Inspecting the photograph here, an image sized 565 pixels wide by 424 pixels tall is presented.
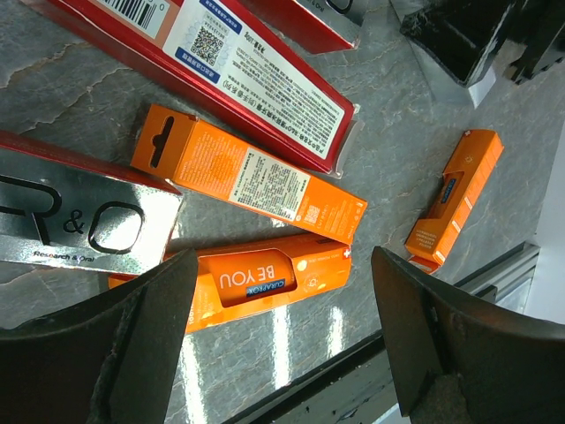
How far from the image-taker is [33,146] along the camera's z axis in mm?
148

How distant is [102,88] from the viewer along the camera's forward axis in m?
0.179

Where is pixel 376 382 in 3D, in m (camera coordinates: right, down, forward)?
(0.114, 0.218, 0.442)

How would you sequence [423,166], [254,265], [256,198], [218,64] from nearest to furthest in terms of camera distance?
[218,64]
[256,198]
[254,265]
[423,166]

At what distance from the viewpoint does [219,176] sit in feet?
0.647

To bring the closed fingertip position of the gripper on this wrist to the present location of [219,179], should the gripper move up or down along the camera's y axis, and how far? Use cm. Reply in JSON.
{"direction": "up", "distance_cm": 3.8}

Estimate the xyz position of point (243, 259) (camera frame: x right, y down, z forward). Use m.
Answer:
(-0.031, 0.032, 0.241)

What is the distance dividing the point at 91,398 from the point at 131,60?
0.502 feet

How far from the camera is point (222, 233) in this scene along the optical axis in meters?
0.246

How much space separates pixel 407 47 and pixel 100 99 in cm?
26.0

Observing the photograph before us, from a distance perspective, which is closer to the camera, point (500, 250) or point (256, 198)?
point (256, 198)

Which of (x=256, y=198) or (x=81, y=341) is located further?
(x=256, y=198)

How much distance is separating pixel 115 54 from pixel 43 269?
0.120 metres

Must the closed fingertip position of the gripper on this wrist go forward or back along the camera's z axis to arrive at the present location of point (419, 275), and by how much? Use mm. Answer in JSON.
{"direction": "back", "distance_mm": 40}

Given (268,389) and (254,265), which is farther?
(268,389)

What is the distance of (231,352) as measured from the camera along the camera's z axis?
0.926 ft

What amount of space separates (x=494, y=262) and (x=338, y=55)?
0.500m

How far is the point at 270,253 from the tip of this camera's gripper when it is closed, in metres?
0.104

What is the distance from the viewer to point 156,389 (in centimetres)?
10.3

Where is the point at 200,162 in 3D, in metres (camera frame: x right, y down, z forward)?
(-0.047, -0.028, 0.188)

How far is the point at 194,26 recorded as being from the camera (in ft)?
0.525

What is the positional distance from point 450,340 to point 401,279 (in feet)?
0.112

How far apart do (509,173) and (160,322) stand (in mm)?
573

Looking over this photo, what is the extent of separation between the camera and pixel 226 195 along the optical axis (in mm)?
203

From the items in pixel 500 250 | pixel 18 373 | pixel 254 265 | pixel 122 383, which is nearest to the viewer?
pixel 18 373

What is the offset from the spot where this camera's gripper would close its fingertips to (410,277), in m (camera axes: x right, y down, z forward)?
(0.039, 0.001, -0.044)

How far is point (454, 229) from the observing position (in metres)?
0.376
